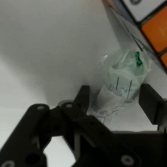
Prompt: Compare the spot at pixel x=19, y=94 with the spot at pixel x=161, y=9: which one is closer to the camera?
Response: The spot at pixel x=161, y=9.

Prompt: What's the distance to the spot at pixel x=1, y=115 from the camera position? (Unit: cm)
Response: 16.8 cm.

Prompt: From where this photo was taken, how far away is the paper at x=120, y=86? (Unit: cm)
Response: 15.9 cm.

Prompt: How much farther into the scene does the spot at pixel x=70, y=18 lie than the spot at pixel x=102, y=127? (Unit: cm)
Response: 3.5 cm.

